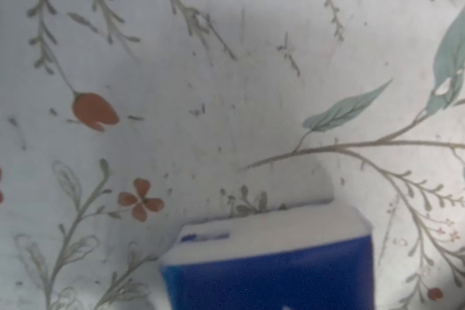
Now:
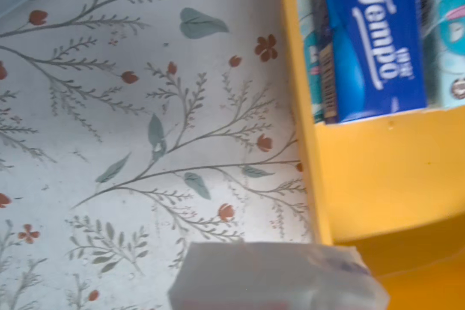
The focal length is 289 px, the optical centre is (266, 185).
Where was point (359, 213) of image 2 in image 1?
out of view
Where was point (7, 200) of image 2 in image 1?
[112, 117]
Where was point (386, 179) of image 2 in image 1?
out of view
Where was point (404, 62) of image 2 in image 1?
moved
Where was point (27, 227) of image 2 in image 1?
[141, 185]
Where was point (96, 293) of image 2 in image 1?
out of view
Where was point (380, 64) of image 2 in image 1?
moved
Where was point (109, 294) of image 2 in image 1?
out of view
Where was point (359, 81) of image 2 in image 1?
out of view
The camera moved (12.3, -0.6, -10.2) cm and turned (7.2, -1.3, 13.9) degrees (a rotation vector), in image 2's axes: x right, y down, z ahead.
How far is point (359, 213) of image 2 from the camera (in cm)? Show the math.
Match in image 1: out of view, so can't triangulate
Depth ≈ 20.8 cm
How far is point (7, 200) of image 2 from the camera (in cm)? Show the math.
Match in image 1: (112, 117)
Lens distortion: small
Corrected for the turn = (112, 117) rotated by (-7.2, 1.3, -13.9) degrees = (115, 192)
Disparity in x = 115 - 7 = 108 px
Pixels from centre = 115 - 266 = -151 px
Depth = (focal length * move right - pixels from centre * move ahead) / disparity = (289 * 12.3 - (-151) * (-10.2)) / 108 = (3554.7 - 1540.2) / 108 = 2014.5 / 108 = 18.7 cm
